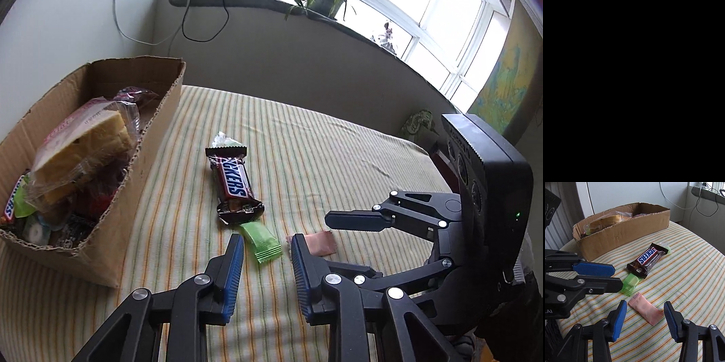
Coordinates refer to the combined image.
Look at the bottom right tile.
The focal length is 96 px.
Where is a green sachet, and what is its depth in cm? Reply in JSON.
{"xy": [630, 284], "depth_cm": 14.3}
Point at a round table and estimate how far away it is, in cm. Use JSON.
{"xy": [713, 289], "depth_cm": 13.9}
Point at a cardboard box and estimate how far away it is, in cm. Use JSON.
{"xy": [628, 232], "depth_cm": 18.8}
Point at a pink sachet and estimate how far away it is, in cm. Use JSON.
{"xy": [646, 311], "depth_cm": 12.1}
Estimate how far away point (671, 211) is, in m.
0.481
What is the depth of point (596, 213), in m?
0.275
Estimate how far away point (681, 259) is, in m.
0.181
